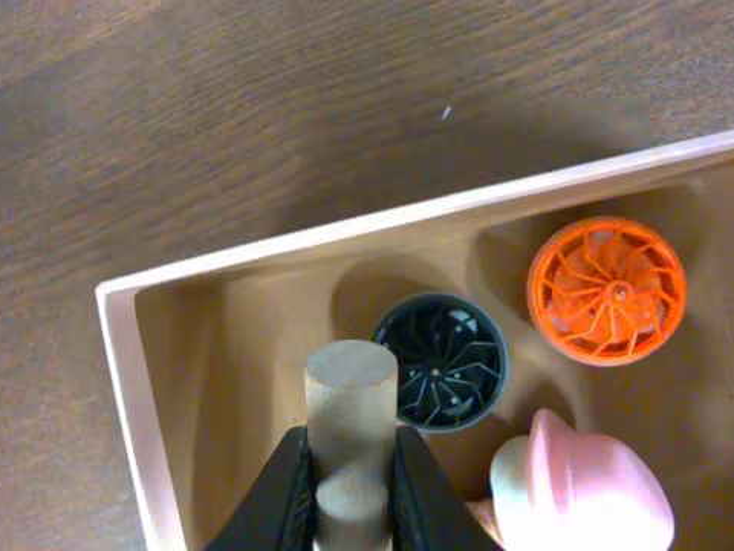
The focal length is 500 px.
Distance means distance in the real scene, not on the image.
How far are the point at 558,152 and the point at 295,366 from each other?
0.140m

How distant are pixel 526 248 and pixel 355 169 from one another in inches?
3.08

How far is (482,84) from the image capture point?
204 mm

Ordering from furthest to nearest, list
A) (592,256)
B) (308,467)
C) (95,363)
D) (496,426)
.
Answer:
(95,363), (496,426), (592,256), (308,467)

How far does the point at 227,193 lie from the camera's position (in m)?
0.222

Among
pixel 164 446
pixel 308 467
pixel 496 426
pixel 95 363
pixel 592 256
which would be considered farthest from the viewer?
pixel 95 363

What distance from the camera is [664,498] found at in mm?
156

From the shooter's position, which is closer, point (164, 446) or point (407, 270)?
point (164, 446)

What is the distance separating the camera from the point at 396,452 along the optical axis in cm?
8.4

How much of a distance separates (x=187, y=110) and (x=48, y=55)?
8.0 centimetres

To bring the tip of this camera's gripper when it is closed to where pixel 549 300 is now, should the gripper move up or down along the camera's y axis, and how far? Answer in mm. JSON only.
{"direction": "up", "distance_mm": 25}

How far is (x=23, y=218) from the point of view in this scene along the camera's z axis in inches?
9.39

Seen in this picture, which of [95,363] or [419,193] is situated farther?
[95,363]

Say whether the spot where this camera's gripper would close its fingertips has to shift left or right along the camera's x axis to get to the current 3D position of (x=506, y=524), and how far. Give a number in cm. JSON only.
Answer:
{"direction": "right", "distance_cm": 5.0}

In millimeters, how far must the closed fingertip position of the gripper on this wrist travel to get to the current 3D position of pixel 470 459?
126

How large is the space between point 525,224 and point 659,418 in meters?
0.092

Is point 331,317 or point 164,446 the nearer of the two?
point 164,446

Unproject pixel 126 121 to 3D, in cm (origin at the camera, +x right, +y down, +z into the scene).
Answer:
(-11.3, -7.2, 22.9)

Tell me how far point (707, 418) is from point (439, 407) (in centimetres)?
10.5

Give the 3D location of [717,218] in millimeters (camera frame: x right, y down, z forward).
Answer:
(134, -22, 190)

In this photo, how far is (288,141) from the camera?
0.217 meters

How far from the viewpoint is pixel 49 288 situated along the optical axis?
0.776ft

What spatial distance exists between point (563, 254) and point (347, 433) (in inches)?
4.94

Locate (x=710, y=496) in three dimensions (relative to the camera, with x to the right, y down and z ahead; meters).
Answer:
(0.132, 0.085, 0.191)

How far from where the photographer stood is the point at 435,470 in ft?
0.241

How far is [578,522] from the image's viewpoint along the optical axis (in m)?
0.148

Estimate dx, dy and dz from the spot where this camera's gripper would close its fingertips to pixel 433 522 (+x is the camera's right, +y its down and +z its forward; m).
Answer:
(0.011, -0.004, -0.036)
